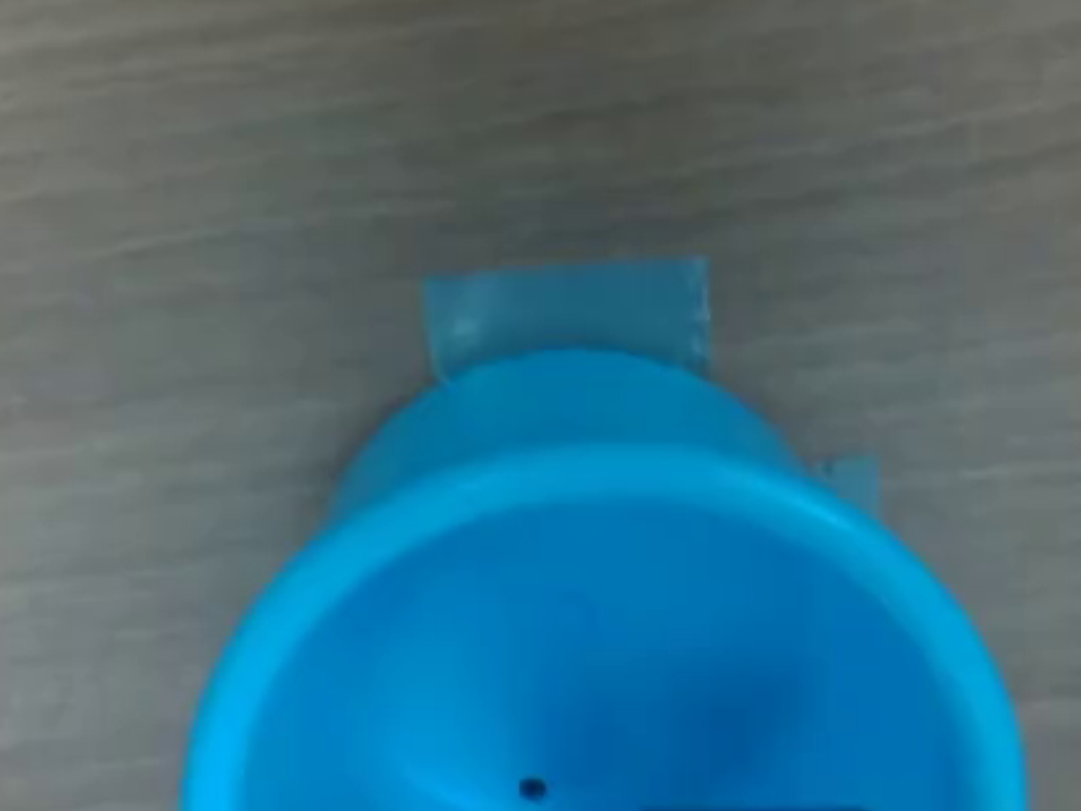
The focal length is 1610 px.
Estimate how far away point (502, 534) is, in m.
0.25
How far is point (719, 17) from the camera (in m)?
0.24
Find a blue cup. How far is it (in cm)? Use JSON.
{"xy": [578, 608], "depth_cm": 25.9}
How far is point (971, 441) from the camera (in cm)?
25.6
